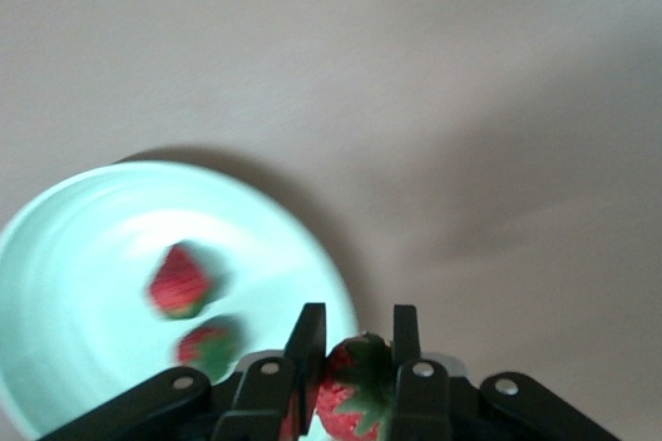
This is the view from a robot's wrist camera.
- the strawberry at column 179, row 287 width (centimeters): 2.7
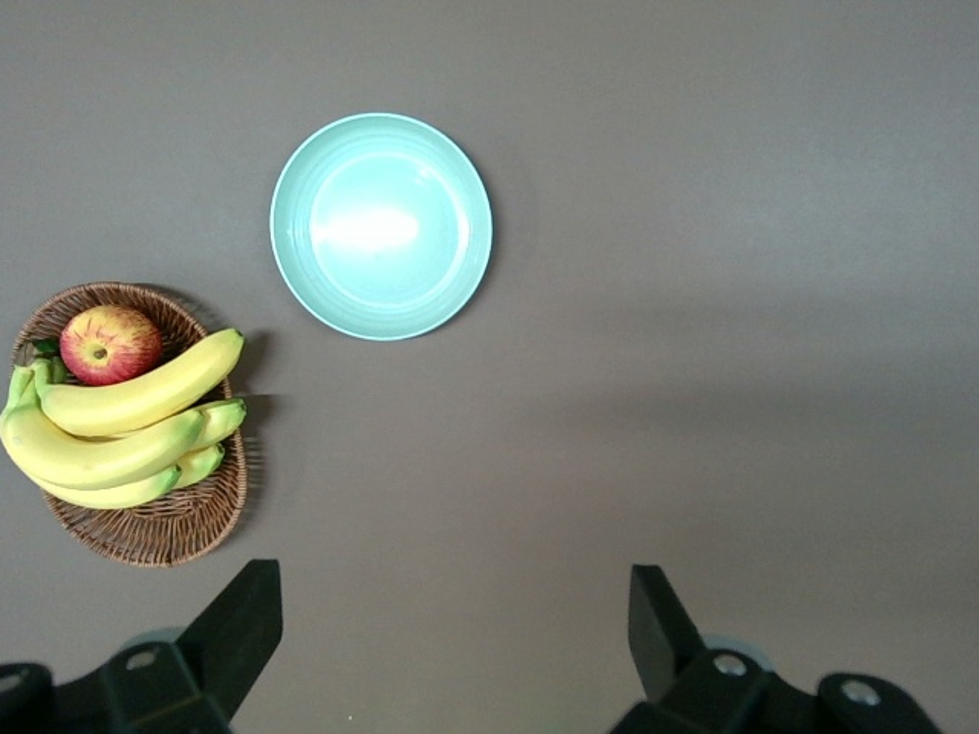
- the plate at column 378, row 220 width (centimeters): 19.8
